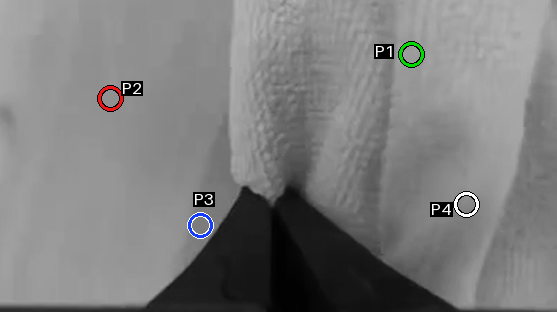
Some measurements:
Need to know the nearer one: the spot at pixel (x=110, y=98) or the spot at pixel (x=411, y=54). the spot at pixel (x=411, y=54)
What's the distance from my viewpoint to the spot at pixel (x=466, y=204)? 0.100m
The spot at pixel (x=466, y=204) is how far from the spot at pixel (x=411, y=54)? 0.032m
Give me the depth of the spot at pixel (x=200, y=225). 0.128m
